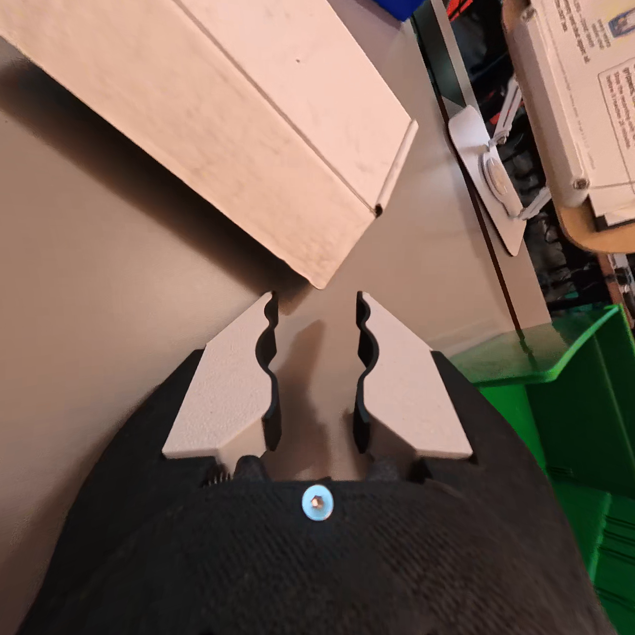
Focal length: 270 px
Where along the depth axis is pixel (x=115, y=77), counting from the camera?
9.3 cm
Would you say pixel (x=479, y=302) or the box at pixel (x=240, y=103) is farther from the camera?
Pixel (x=479, y=302)
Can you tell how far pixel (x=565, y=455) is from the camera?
31.6 cm
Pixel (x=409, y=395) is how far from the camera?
7.6 cm
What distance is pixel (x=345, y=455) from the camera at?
16.4 cm
